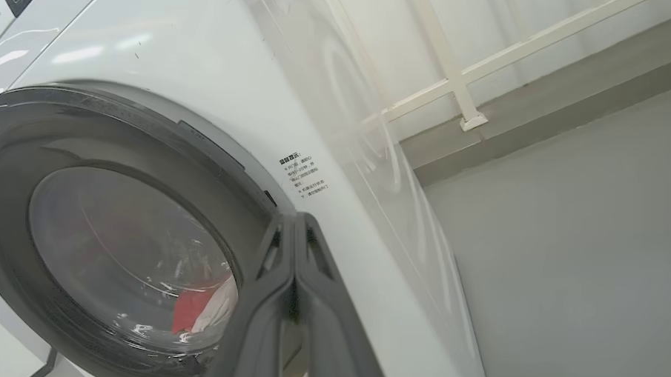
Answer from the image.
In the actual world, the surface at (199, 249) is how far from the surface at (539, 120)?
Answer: 39.3 in
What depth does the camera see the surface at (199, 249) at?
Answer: 20.9 in
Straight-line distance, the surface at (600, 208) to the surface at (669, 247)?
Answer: 6.3 in
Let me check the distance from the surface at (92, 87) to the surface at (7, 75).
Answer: 4.1 in
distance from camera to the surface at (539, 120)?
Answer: 43.2 in
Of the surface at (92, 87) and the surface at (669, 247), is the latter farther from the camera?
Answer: yes
